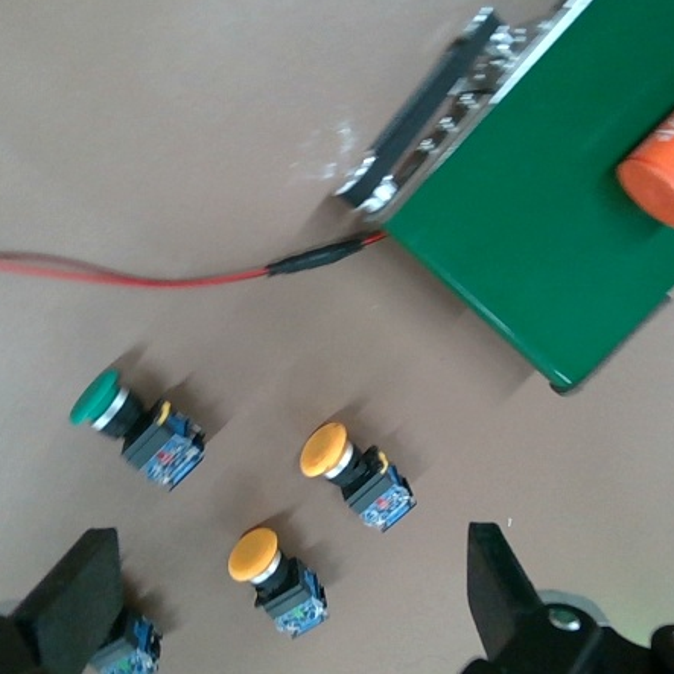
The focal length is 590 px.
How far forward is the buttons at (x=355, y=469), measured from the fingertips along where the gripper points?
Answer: 211 millimetres or so.
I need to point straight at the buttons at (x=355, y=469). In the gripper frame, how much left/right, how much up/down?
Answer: You'd move 23 millimetres right and 55 millimetres down.
